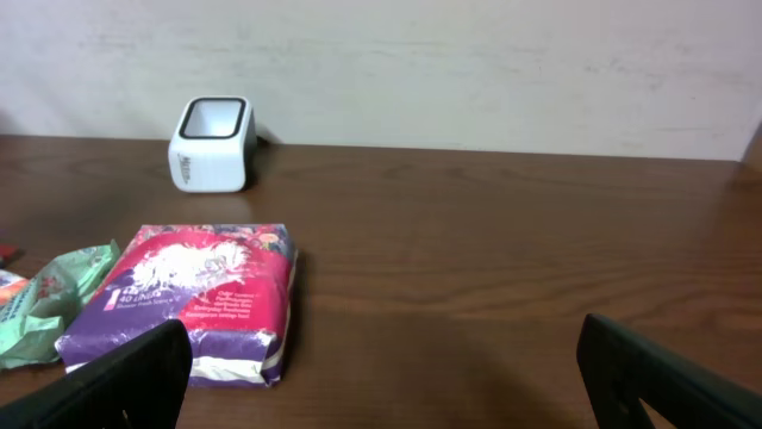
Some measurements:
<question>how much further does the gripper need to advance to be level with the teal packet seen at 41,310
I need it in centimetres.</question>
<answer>13.1 cm.</answer>
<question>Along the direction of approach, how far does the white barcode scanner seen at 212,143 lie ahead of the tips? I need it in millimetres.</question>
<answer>371 mm.</answer>
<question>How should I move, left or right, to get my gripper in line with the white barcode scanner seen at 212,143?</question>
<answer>Left.</answer>
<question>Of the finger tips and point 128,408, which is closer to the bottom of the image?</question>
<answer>Point 128,408.</answer>
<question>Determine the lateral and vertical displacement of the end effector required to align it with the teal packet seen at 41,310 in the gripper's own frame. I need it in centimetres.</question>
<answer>Left by 22.5 cm / down by 9.4 cm.</answer>
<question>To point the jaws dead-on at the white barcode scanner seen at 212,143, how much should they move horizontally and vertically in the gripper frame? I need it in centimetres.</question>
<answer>Left by 19.6 cm / down by 4.3 cm.</answer>
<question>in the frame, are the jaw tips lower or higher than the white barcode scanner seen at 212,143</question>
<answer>Lower.</answer>
